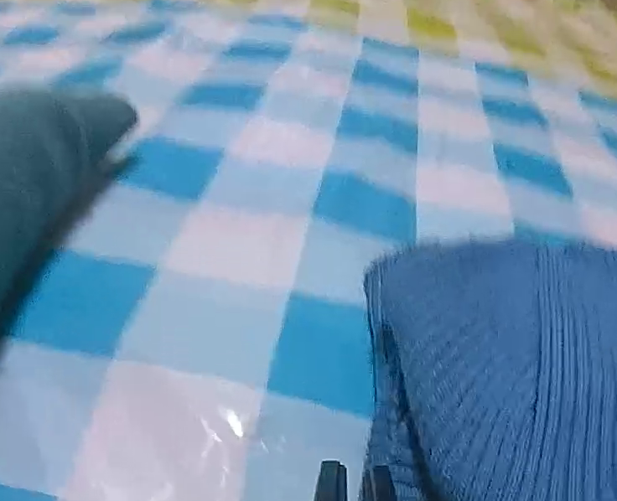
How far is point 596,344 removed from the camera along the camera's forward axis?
7.73 inches

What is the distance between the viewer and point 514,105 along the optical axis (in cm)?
52.3

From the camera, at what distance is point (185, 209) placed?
29.9 centimetres

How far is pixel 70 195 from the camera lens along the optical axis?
266mm

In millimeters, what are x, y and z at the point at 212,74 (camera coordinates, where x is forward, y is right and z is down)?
(455, -73, -133)

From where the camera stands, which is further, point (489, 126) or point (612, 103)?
point (612, 103)

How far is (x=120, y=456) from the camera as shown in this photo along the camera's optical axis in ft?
0.614

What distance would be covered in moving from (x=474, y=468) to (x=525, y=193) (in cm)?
27.0

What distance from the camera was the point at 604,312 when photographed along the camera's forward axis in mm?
215

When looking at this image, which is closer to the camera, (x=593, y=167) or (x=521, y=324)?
(x=521, y=324)

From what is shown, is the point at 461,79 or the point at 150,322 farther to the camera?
the point at 461,79

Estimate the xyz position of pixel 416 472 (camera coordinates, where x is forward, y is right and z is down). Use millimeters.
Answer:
(164, 30, 61)

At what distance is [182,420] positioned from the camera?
7.90 inches

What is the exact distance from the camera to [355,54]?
0.553 m

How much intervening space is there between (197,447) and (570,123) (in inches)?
18.11

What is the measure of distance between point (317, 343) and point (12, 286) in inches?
5.02

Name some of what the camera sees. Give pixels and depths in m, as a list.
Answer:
- checked bed (266,154): 0.358 m
- knit (559,389): 0.178 m

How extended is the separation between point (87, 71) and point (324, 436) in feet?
1.164
